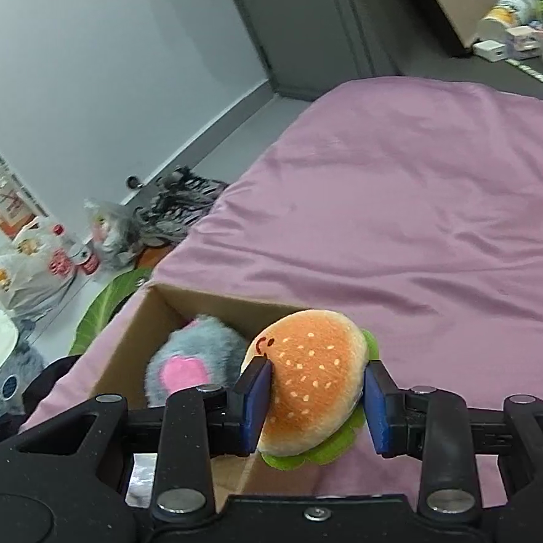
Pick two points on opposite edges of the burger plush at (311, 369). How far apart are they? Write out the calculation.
Actual size ≈ 4.9 cm
Opposite edges: (302, 311), (327, 463)
Apparent size = √((327 − 302)² + (463 − 311)²) = 154 px
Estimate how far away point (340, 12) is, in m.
1.163
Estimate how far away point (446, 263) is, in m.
0.370
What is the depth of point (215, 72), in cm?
144.8
